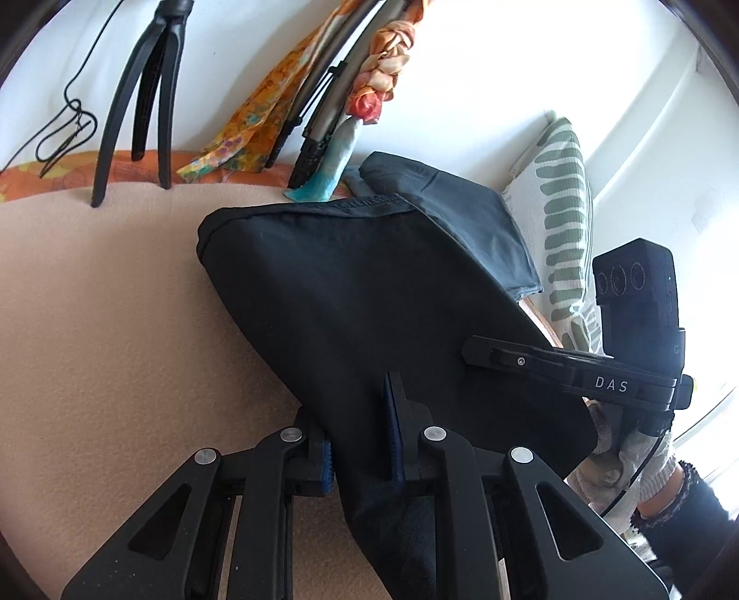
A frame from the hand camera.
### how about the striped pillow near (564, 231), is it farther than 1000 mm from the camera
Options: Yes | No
No

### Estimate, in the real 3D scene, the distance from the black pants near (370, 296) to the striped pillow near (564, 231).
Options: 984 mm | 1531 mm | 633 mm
633 mm

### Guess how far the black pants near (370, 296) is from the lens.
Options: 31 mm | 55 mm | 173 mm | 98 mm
173 mm

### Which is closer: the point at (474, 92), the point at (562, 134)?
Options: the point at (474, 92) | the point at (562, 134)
the point at (474, 92)

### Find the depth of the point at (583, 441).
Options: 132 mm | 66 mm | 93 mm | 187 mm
132 mm

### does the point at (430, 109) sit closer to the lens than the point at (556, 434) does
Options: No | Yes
No

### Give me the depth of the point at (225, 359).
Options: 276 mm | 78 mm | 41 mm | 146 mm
146 mm

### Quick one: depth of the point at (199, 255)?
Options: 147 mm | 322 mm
147 mm

